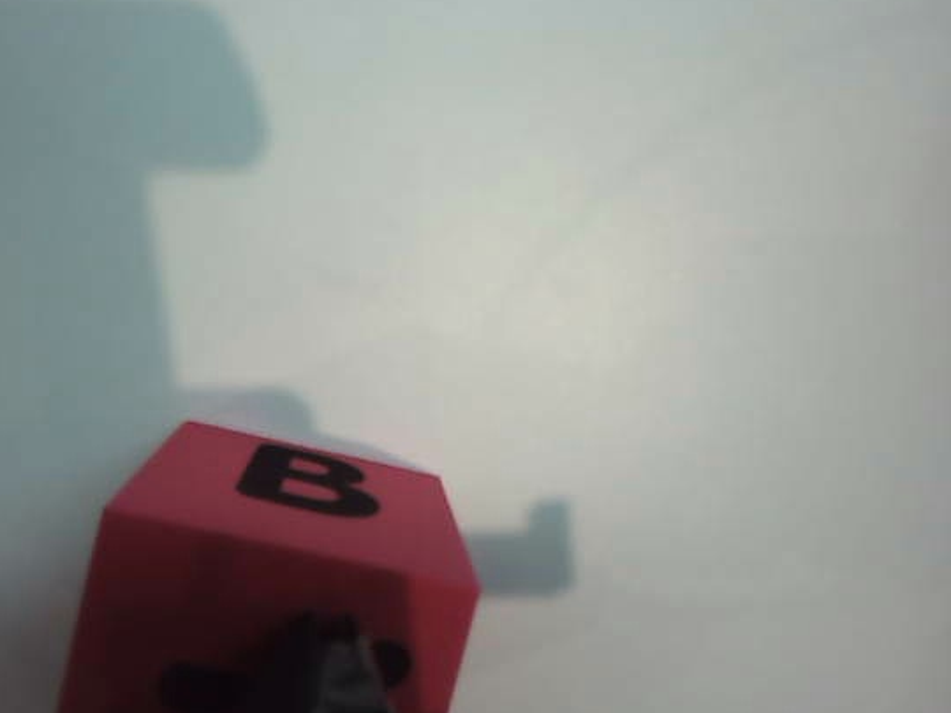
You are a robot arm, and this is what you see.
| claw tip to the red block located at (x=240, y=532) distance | 19mm. |
